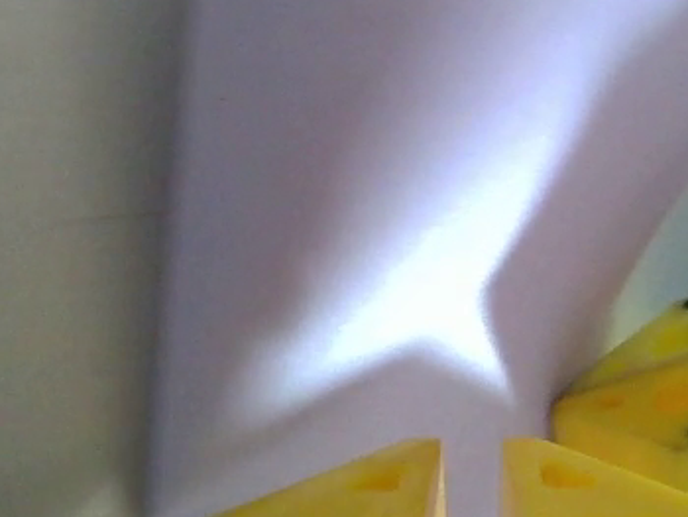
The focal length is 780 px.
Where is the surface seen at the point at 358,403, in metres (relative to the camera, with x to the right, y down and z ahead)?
(0.003, 0.022, 0.123)

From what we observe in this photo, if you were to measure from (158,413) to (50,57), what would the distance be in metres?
0.04

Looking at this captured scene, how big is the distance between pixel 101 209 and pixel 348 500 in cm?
4.3

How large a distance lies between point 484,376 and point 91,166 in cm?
8.0

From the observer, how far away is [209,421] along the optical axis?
107 mm

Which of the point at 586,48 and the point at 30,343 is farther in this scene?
the point at 586,48

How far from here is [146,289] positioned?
98 millimetres

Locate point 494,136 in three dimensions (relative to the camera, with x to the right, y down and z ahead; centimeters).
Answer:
(2.5, -2.1, 12.8)

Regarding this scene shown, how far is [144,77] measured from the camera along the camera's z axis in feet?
0.30

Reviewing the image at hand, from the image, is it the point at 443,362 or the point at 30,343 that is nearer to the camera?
the point at 30,343

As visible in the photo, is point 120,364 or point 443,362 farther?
point 443,362

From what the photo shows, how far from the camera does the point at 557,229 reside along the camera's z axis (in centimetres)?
14.4

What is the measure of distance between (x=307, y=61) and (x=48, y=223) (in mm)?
38

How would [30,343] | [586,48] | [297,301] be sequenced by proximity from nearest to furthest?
[30,343] → [297,301] → [586,48]

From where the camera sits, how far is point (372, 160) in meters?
0.11

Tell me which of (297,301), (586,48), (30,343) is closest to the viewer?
(30,343)

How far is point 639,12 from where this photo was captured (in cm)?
13.6

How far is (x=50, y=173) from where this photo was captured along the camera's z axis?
88mm

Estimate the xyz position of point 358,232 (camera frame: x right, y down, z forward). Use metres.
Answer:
(0.002, -0.004, 0.115)

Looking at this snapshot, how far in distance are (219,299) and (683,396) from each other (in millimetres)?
87

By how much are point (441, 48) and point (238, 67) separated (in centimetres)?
3.5

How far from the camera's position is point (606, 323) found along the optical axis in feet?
0.53

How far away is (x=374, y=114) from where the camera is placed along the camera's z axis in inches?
4.41
